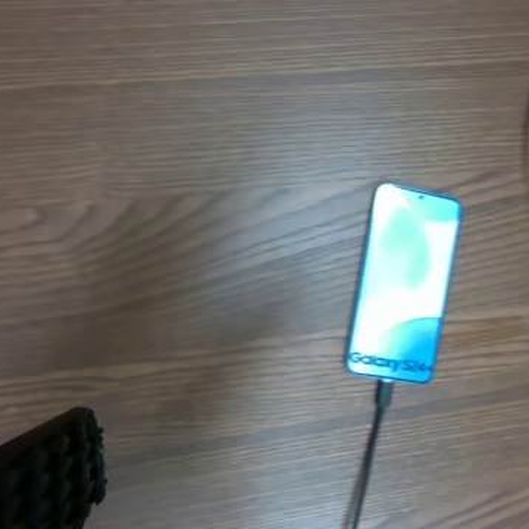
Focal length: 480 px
Any idea how wide the phone is? Answer in inches. Answer in a sentence. The real-world width of the phone is close to 3.0 inches.
The phone, length end to end? Answer in inches. Answer in a sentence. The real-world length of the phone comes to approximately 6.3 inches.
what is distance of the phone to the camera
Answer in inches. Answer in a sentence. The distance from the camera to the phone is 15.6 inches.
